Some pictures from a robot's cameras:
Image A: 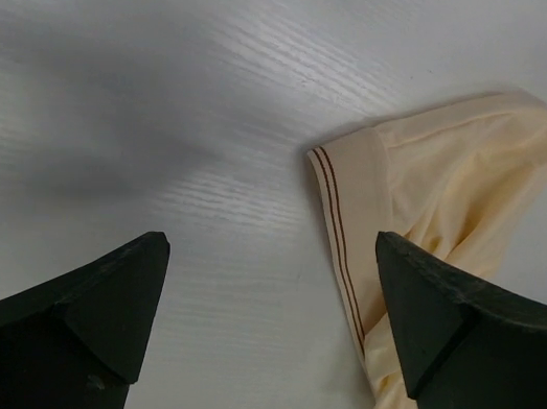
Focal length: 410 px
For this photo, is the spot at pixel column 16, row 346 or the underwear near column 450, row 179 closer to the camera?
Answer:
the spot at pixel column 16, row 346
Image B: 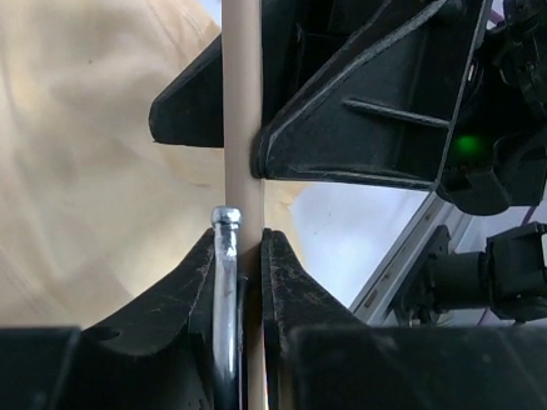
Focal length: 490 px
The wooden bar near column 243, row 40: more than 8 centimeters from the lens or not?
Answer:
yes
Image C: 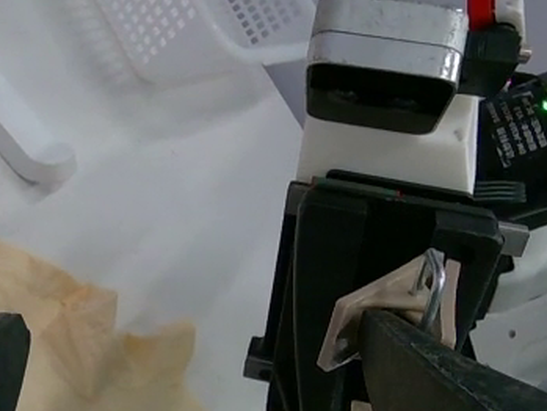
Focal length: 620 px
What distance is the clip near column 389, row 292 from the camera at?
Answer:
about 15.3 centimeters
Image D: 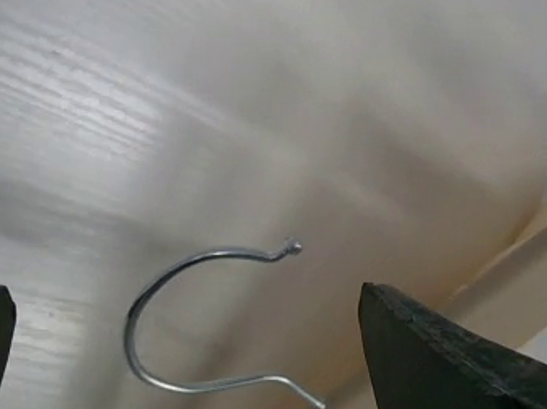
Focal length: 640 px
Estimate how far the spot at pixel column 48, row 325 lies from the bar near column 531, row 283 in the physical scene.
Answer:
about 14.9 centimeters
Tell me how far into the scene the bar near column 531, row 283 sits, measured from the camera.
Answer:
about 19.6 centimeters
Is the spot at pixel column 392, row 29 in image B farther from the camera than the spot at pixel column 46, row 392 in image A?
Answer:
yes
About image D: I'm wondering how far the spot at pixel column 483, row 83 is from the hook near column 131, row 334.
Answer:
about 21.8 centimeters
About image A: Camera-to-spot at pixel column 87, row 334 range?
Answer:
about 9.5 centimeters
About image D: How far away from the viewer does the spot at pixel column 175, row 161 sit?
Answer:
about 21.6 centimeters
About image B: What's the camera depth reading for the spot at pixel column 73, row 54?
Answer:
about 23.3 centimeters
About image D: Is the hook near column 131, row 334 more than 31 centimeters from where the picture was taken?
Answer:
no
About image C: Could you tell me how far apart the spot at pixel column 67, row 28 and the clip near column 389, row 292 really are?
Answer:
about 43.2 centimeters
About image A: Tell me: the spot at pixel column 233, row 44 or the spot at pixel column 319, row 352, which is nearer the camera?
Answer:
the spot at pixel column 233, row 44
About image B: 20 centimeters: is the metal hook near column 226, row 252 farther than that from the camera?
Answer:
no
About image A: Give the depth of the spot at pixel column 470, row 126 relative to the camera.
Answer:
about 22.1 centimeters
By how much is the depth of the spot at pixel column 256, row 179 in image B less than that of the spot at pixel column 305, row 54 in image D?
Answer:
11.1 centimeters
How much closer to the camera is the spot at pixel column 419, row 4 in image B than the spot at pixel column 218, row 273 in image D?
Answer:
8.4 centimeters
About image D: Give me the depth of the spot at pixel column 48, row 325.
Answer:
about 19.7 centimeters
